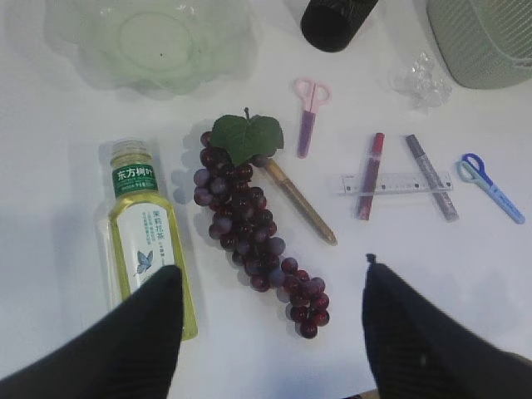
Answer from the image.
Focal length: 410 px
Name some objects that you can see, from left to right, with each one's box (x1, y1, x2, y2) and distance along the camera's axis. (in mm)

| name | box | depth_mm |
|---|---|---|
| crumpled clear plastic | [47, 0, 256, 94] | 520 |
| grape bunch | [194, 132, 329, 338] | 415 |
| pink scissors | [295, 78, 332, 158] | 560 |
| black cup | [301, 0, 377, 52] | 556 |
| clear ruler | [330, 172, 453, 196] | 539 |
| red pen | [357, 133, 384, 220] | 512 |
| crumpled clear plastic | [390, 52, 452, 109] | 624 |
| gray pen | [406, 135, 459, 222] | 548 |
| green plastic basket | [427, 0, 532, 89] | 580 |
| blue scissors | [457, 153, 525, 224] | 589 |

